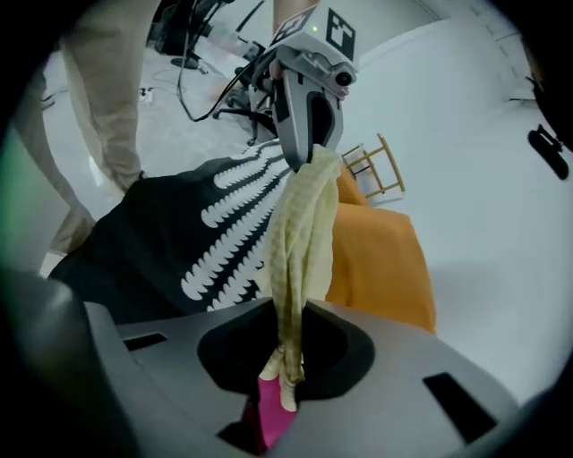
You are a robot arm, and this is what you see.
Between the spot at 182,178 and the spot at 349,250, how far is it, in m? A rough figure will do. Close to 0.45 meters.
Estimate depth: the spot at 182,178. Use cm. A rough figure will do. 28 centimeters or so.
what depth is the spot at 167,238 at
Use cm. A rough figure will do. Depth: 21 centimeters.
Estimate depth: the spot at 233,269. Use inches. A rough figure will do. 10 inches, roughly.
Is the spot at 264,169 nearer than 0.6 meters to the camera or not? Yep
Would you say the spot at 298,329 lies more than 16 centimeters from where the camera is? Nope
